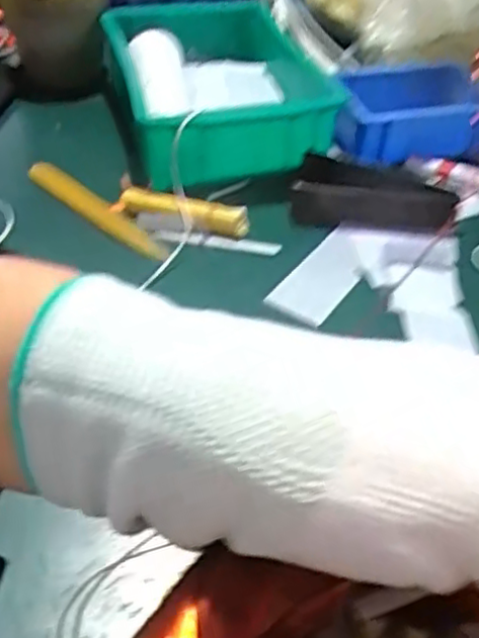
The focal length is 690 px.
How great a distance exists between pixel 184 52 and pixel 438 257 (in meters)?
0.324

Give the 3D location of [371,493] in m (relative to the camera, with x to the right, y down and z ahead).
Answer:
(0.024, 0.032, 0.129)

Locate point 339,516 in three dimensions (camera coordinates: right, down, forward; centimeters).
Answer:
(1.8, 3.6, 13.0)

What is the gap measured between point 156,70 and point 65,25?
9.3cm

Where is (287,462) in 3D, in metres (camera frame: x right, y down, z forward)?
(0.009, 0.027, 0.134)

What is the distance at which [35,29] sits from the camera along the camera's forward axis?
59.4 centimetres

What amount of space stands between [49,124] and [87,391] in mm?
563

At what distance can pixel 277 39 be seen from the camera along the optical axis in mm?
729

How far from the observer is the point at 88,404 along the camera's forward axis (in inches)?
6.11

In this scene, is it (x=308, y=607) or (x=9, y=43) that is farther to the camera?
(x=9, y=43)

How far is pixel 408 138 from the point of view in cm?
58.7

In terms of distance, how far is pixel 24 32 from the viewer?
60.7 centimetres

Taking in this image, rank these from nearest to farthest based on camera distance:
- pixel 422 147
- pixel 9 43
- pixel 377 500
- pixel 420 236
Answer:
pixel 377 500
pixel 420 236
pixel 422 147
pixel 9 43

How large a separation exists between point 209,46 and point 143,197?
23.9 centimetres

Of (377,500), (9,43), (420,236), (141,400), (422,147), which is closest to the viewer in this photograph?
(377,500)

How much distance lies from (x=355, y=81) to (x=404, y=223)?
0.586ft

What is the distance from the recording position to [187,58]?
67.0 cm

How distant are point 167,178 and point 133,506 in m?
0.408

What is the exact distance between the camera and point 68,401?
0.158 m

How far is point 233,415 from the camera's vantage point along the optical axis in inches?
5.59

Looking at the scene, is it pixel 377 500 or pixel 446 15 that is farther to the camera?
pixel 446 15

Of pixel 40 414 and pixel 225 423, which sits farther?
pixel 40 414

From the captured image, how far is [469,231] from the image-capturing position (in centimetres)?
54.0
